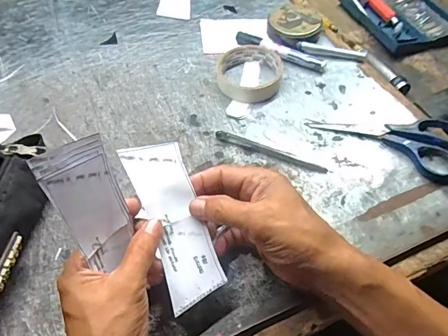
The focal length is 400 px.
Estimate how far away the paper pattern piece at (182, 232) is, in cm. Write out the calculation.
Edge pixels: (144, 145), (200, 300)
Actual size across the line of sight ~ 13.7 cm
Size in pixels = sqrt((200 - 144)**2 + (300 - 145)**2) = 165 px
Depth = focal length * actual size / size in pixels = 400 * 13.7 / 165 = 33.2 cm
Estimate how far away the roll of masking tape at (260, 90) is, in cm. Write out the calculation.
Edge pixels: (216, 74), (282, 74)
Actual size across the line of sight ~ 8.6 cm
Size in pixels = 282 - 216 = 66 px
Depth = focal length * actual size / size in pixels = 400 * 8.6 / 66 = 52.1 cm
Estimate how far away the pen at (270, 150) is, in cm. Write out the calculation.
Edge pixels: (215, 133), (328, 171)
Actual size across the line of sight ~ 13.3 cm
Size in pixels = sqrt((328 - 215)**2 + (171 - 133)**2) = 119 px
Depth = focal length * actual size / size in pixels = 400 * 13.3 / 119 = 44.7 cm
